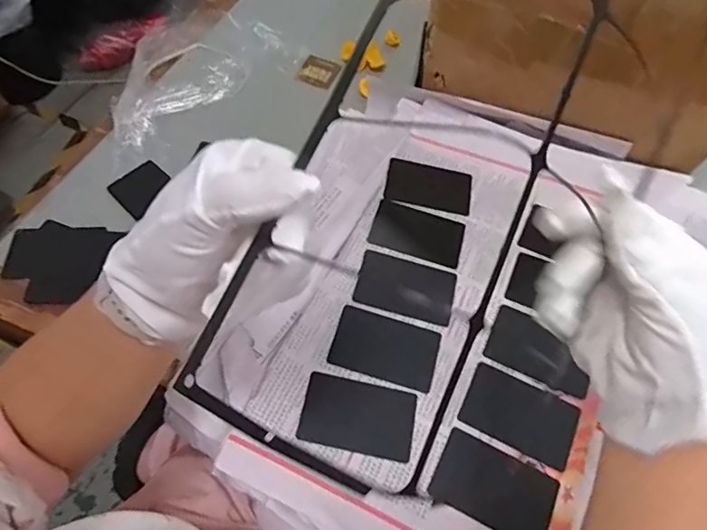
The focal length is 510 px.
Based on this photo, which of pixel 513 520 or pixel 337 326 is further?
pixel 337 326

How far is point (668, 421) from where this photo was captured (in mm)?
244

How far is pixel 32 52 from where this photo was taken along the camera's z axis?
137.1cm

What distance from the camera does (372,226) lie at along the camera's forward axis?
466 mm

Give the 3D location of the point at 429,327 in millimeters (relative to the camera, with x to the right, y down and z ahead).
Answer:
(64, 53, 427)

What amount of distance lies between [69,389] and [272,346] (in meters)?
0.146

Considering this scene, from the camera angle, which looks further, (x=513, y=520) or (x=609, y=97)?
(x=609, y=97)

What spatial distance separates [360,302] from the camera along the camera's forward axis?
0.431 m

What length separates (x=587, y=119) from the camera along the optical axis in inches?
18.69

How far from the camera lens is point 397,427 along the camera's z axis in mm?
383

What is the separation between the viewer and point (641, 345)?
0.237 metres

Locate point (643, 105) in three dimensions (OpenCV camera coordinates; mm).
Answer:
(258, -142, 450)

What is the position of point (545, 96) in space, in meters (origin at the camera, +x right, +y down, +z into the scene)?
(0.181, -0.159, 0.476)

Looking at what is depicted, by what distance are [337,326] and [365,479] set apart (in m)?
0.120

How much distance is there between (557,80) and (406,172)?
0.161m

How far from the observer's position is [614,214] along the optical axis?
0.226 metres

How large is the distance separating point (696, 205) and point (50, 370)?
54.5 centimetres

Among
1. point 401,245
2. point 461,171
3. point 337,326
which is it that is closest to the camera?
point 337,326

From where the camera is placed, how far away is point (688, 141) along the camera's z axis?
0.461 meters

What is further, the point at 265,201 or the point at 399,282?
the point at 399,282

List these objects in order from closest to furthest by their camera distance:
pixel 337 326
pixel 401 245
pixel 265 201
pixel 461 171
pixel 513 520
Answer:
pixel 265 201
pixel 513 520
pixel 337 326
pixel 401 245
pixel 461 171

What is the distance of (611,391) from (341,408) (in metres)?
0.195

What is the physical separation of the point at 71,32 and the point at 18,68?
0.174m
